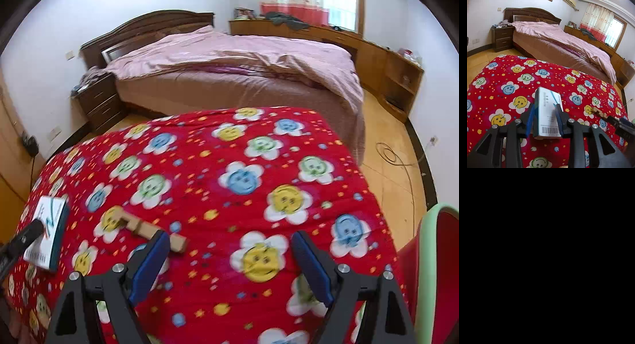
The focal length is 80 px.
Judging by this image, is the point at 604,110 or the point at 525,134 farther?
the point at 604,110

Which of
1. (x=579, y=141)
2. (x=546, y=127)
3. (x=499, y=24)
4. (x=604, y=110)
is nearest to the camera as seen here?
(x=579, y=141)

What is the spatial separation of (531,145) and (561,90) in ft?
0.462

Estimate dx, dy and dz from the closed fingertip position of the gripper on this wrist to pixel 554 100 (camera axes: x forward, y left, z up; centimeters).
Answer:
(0.8, -1.4, 0.8)

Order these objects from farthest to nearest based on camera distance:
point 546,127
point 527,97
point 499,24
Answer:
point 499,24, point 527,97, point 546,127

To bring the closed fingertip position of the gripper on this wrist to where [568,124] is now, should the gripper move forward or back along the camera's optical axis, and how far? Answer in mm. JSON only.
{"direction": "back", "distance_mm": 54}

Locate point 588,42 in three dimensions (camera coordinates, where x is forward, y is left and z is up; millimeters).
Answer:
(2511, -1475, 1611)

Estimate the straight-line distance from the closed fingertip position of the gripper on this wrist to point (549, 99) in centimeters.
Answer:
1.2

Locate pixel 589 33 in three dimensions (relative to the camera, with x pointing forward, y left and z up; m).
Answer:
(2.419, -1.595, 2.020)

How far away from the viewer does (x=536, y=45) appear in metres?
1.035

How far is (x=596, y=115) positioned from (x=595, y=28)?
3.593 metres

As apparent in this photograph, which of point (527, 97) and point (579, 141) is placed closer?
point (579, 141)

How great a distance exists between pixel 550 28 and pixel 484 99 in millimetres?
2137

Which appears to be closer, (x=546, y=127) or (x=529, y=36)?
(x=546, y=127)

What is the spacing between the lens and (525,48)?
1214 millimetres

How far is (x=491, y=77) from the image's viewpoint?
6.24 inches

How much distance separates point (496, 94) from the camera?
0.135m

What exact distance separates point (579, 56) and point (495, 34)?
1.462 meters

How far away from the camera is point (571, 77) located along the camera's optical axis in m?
0.249

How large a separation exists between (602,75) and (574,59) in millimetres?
342

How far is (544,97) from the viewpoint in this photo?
0.132 meters

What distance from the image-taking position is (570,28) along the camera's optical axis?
8.927 feet

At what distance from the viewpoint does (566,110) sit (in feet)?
0.521

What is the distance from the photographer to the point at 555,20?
212.8cm

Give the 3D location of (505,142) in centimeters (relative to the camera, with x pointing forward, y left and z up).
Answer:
(7.7, 6.5, -8.6)

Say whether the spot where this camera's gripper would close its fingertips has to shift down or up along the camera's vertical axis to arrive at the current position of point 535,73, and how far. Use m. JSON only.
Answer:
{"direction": "up", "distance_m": 0.065}

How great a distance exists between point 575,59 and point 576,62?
39mm
